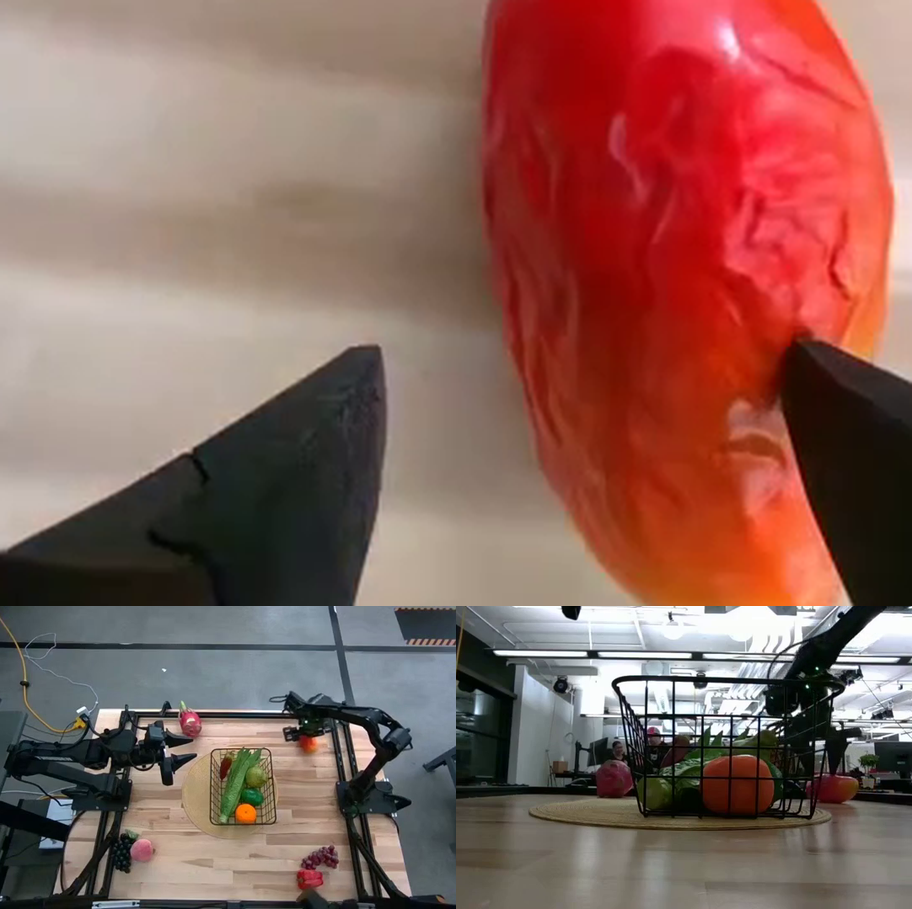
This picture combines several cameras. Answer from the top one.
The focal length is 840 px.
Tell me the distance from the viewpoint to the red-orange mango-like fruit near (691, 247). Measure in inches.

4.0

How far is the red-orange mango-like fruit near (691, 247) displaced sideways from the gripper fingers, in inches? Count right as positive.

+0.4

